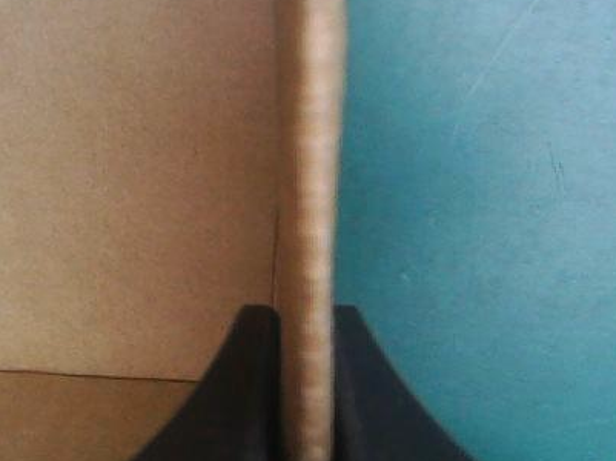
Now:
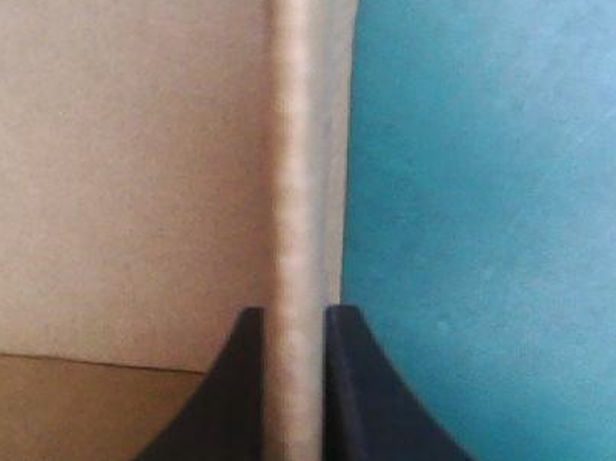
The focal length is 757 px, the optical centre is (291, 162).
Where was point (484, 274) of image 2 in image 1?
[427, 221]
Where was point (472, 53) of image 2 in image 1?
[367, 34]
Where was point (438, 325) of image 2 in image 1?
[399, 276]
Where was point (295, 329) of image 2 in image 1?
moved
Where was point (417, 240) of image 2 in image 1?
[362, 206]
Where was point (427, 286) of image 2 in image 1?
[382, 244]
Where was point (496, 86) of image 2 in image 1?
[395, 57]
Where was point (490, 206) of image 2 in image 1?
[417, 161]
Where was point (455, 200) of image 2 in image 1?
[386, 163]
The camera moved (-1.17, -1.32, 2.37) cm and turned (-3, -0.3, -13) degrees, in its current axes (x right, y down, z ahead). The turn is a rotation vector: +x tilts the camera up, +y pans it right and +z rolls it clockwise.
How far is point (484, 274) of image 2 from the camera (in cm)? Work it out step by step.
Same point in image 1: (427, 221)
Lens distortion: small
Without the rotation = (427, 221) rotated by (3, 0.3, 13) degrees = (418, 211)
Parallax in x = 418 - 484 = -66 px
Pixels from centre = 418 - 291 = 127 px
Depth = (focal length * move right - pixels from centre * move ahead) / parallax = (757 * (-1.17) - 127 * 2.37) / (-66) = (-885.69 - 300.99) / (-66) = -1186.68 / (-66) = 18.0 cm
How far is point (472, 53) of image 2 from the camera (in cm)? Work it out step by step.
Same point in image 1: (367, 34)
Lens distortion: small
Without the rotation = (367, 34) rotated by (3, 0.3, 13) degrees = (403, 14)
Parallax in x = 403 - 472 = -69 px
Pixels from centre = 403 - 291 = 112 px
Depth = (focal length * move right - pixels from centre * move ahead) / parallax = (757 * (-1.17) - 112 * 2.37) / (-69) = (-885.69 - 265.44) / (-69) = -1151.13 / (-69) = 16.7 cm
